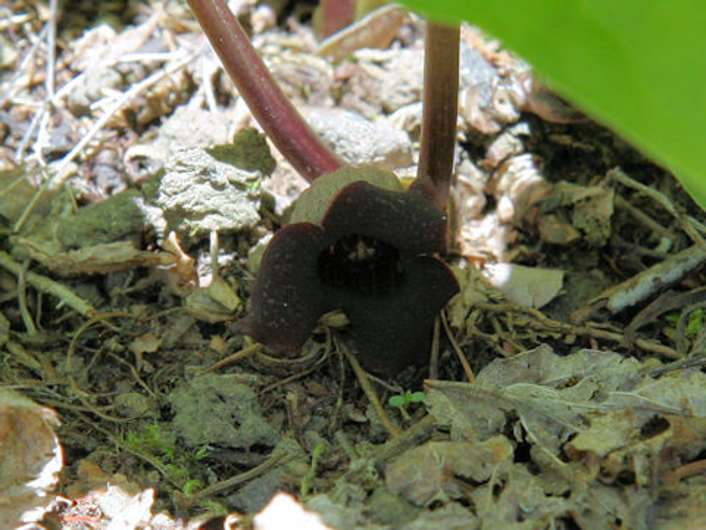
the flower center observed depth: 153 mm
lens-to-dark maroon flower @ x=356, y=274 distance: 153 mm
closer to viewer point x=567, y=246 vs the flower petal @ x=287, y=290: the flower petal @ x=287, y=290
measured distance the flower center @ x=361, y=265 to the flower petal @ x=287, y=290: 12 mm
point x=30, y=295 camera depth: 166 mm
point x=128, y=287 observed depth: 167 mm
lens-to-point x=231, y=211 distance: 167 mm
